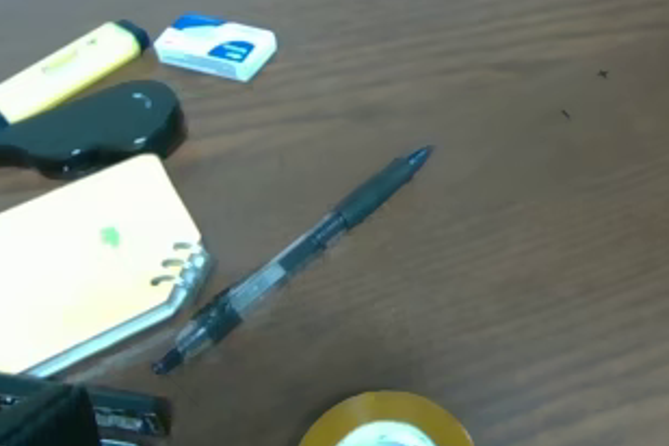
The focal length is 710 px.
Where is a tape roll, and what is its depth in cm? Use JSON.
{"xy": [377, 425], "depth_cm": 21.4}
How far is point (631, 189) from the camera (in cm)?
30.2
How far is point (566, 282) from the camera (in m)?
0.270
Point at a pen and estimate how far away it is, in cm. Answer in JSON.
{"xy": [228, 308], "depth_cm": 25.7}
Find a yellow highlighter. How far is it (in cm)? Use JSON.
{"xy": [16, 98], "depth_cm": 33.1}
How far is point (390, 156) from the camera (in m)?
0.318
